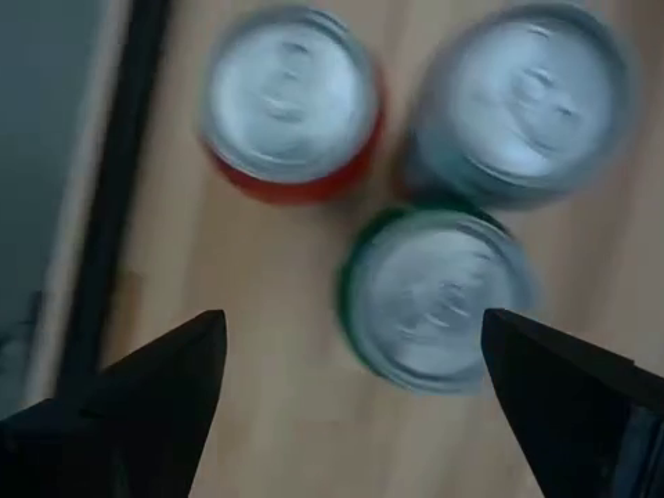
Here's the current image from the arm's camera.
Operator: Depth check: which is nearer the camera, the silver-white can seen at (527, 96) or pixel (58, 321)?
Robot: silver-white can seen at (527, 96)
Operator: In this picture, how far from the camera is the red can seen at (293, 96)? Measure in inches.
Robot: 5.1
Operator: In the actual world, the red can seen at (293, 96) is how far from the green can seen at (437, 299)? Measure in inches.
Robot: 2.8
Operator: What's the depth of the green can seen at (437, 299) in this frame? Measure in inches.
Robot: 5.2
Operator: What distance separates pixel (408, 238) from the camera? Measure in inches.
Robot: 5.2
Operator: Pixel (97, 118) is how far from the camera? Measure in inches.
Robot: 9.7
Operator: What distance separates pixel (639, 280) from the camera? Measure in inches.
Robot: 9.7
